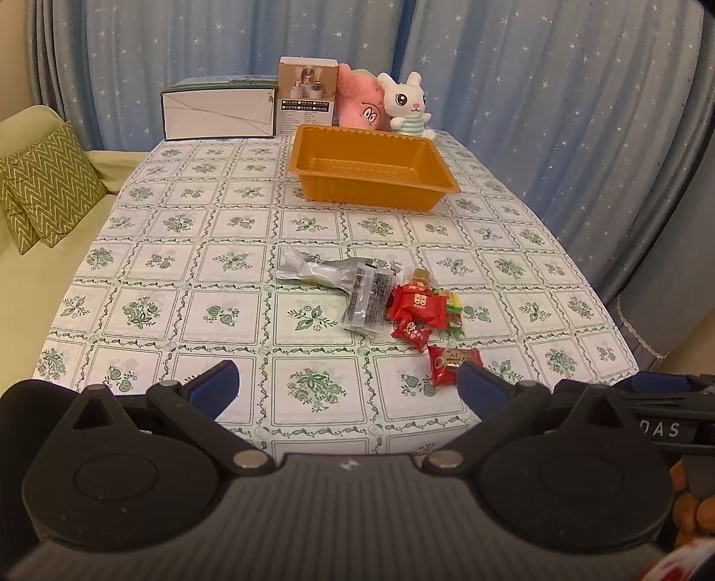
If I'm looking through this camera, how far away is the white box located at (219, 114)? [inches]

25.4

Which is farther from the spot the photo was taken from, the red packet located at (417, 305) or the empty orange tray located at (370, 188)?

empty orange tray

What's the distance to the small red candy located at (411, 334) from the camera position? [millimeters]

343

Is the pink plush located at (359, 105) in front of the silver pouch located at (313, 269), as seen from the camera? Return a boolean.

false

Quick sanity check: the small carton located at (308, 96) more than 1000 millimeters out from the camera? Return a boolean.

false

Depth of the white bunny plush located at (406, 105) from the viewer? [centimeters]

68.8

